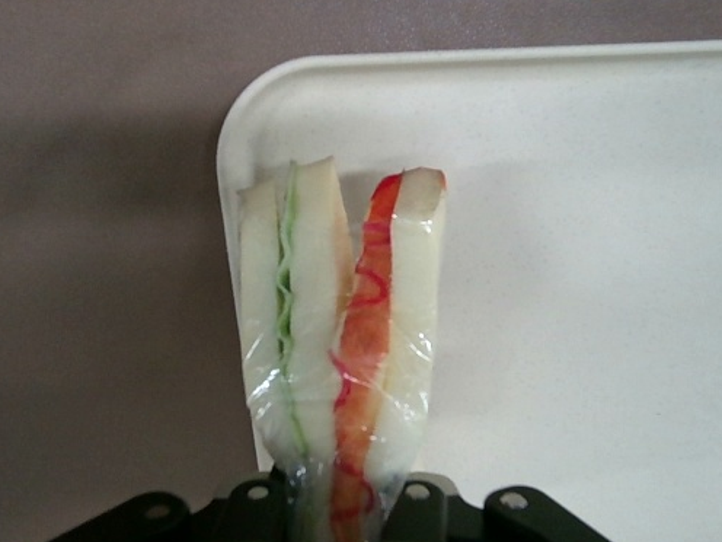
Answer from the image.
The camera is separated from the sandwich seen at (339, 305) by 5.1 in.
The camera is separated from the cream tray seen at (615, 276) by 8.2 in.
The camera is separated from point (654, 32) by 7.3 in.
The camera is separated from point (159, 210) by 7.7 in.
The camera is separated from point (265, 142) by 7.4 in.
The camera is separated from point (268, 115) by 7.3 in.
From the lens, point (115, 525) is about 4.3 in away.
